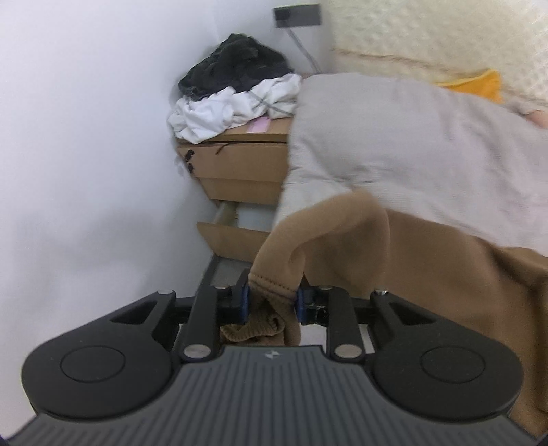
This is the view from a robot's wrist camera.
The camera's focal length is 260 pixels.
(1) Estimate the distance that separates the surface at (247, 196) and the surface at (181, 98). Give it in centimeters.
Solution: About 43.1 centimetres.
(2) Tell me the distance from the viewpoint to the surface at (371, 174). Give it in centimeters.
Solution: About 53.5 centimetres.
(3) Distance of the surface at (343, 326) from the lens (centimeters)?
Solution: About 7.4 centimetres.
